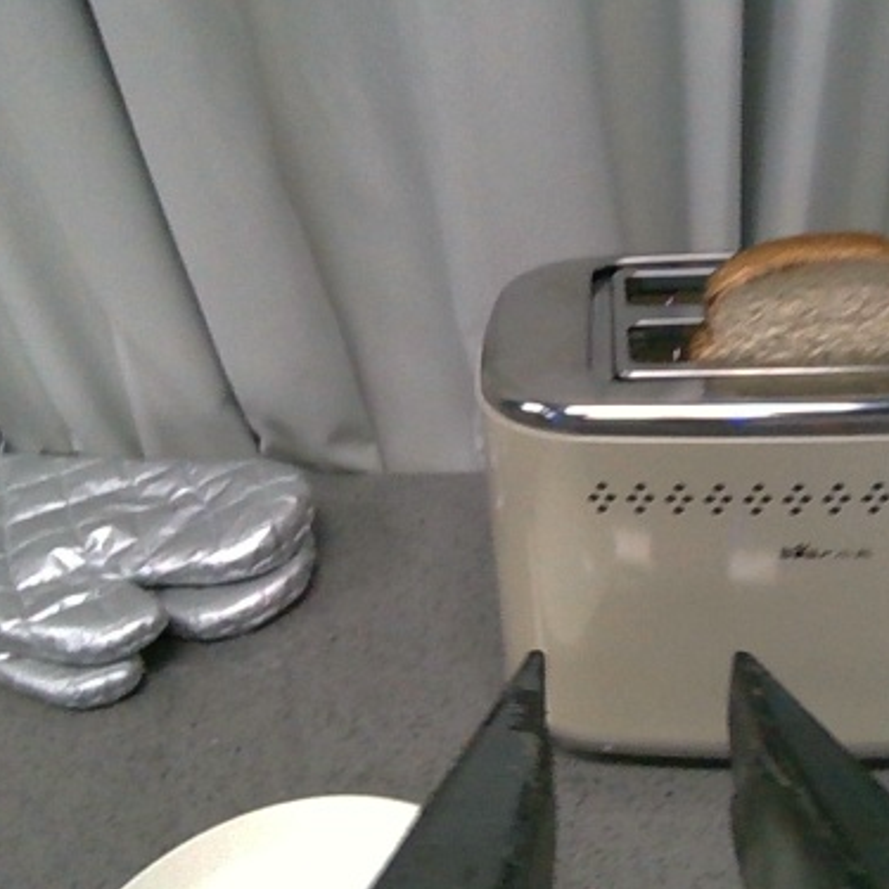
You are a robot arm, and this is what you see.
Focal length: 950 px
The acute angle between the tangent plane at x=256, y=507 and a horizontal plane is 11°.
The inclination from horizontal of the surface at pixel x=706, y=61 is 88°.
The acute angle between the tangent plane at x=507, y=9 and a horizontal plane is 88°.
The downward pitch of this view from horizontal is 30°.
